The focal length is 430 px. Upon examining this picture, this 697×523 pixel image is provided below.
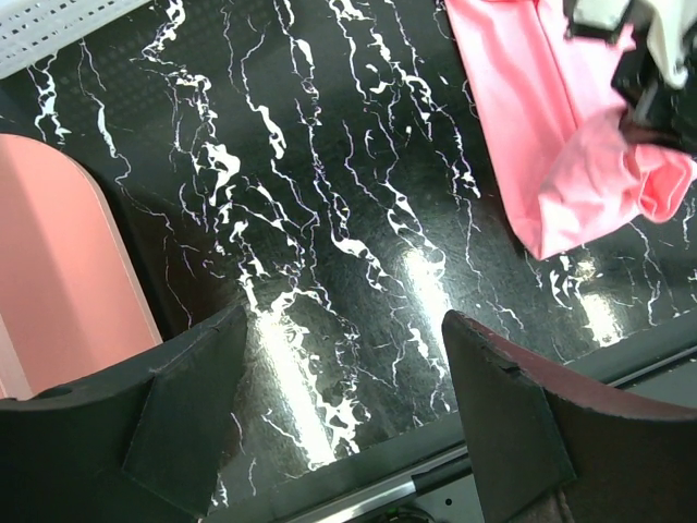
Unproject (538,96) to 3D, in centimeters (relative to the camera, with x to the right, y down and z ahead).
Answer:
(17.7, -15.9, 39.5)

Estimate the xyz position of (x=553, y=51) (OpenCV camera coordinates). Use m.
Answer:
(0.192, -0.201, 0.395)

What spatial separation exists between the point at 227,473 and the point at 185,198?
0.249 m

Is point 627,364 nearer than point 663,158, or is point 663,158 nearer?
point 663,158

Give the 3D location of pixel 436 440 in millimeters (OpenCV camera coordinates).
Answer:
(80, 163, 392)

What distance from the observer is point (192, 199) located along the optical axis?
38.5cm

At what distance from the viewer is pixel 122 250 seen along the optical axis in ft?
1.169

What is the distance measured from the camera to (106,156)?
383 mm

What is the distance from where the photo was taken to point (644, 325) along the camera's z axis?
399mm

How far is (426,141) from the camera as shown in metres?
0.398

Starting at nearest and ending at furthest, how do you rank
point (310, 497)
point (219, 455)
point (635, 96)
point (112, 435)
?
point (112, 435), point (219, 455), point (635, 96), point (310, 497)

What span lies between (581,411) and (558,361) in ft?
1.221

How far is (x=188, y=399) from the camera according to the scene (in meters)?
0.096

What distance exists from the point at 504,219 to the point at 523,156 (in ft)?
0.201

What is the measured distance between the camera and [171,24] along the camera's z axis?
39.2 cm

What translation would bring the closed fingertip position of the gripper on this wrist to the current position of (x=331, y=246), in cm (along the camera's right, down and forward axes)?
(-1.5, -3.6, 24.0)

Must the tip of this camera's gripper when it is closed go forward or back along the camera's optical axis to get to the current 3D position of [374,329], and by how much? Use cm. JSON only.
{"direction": "forward", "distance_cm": 23.8}

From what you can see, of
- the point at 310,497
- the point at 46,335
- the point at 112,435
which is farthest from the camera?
the point at 310,497

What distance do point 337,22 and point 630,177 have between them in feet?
0.944

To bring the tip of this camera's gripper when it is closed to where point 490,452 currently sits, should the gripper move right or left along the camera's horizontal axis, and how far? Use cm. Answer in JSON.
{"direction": "right", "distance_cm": 3.6}

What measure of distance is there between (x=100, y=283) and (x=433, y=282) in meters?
0.287

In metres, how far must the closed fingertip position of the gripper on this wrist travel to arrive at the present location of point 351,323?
0.240

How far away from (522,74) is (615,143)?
145 millimetres

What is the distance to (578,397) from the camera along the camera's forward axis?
2.89 inches

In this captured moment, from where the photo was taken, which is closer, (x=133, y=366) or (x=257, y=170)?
(x=133, y=366)

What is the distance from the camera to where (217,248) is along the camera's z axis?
1.260 ft
